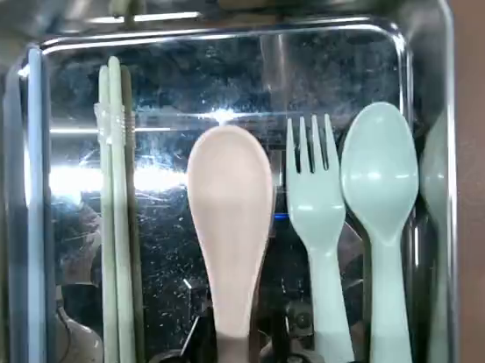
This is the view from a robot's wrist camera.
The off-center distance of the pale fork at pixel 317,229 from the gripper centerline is 1.3 in right.
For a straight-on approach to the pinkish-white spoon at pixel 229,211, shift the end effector 0.2 in left and 2.2 in up.
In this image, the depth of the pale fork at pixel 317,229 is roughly 5.6 in.
